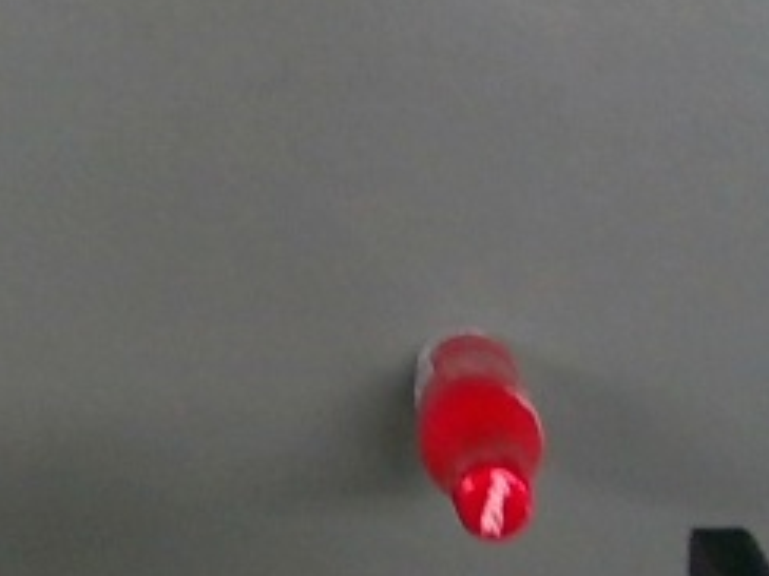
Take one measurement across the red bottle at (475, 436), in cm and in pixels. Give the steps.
Real size ~ 5.0 cm
Edge pixels: (419, 436), (542, 436)
Size in pixels = 542 - 419 = 123 px
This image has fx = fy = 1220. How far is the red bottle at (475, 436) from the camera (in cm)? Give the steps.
Distance = focal length * real size / size in pixels = 1220 * 5.0 / 123 = 49.6 cm
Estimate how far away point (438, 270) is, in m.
0.618
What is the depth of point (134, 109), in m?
0.614
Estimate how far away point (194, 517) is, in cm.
62.3
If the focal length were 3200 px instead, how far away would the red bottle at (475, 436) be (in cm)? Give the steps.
Distance = focal length * real size / size in pixels = 3200 * 5.0 / 123 = 130.1 cm
